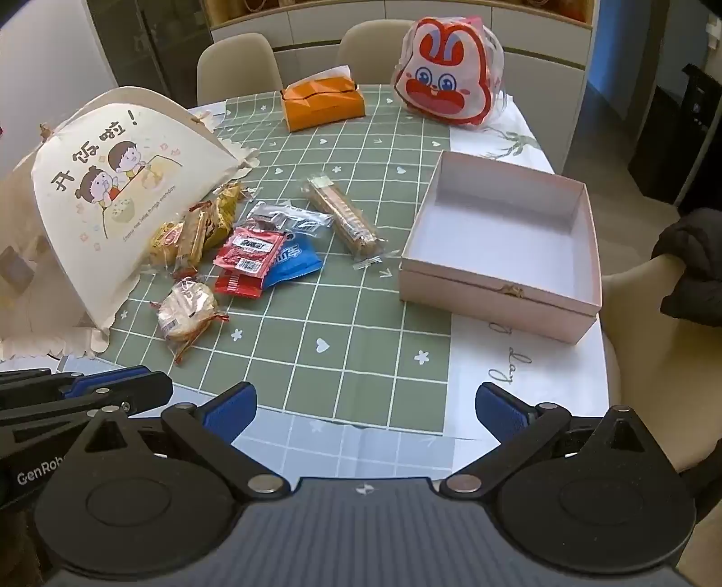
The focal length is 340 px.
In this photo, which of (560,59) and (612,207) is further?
(612,207)

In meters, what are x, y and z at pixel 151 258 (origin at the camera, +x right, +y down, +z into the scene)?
(-0.303, -0.066, 0.404)

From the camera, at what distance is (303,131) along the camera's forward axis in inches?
22.91

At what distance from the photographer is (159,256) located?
0.395 m

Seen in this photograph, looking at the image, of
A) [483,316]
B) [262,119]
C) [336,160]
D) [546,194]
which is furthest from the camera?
[262,119]

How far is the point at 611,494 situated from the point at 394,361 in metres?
0.276

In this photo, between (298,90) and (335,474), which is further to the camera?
(298,90)

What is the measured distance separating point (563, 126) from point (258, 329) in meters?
1.518

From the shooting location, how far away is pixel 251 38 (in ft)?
3.380

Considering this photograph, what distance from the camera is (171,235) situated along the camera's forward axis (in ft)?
1.325

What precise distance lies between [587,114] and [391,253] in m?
3.029

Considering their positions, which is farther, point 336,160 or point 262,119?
point 262,119

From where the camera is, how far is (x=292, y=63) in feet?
3.934

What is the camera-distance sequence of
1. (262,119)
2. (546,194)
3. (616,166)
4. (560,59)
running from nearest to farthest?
1. (546,194)
2. (262,119)
3. (560,59)
4. (616,166)

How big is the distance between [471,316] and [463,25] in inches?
19.13

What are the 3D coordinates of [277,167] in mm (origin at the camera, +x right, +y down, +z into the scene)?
(-148, -231, 519)

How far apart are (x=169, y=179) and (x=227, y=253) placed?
0.684 feet

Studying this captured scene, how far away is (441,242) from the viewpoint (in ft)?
1.287

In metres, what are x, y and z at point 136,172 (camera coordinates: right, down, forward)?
(-0.349, -0.201, 0.395)

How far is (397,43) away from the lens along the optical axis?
87.1cm

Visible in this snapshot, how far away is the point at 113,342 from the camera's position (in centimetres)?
36.0

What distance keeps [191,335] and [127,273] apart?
0.180 m

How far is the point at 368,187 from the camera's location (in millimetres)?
463
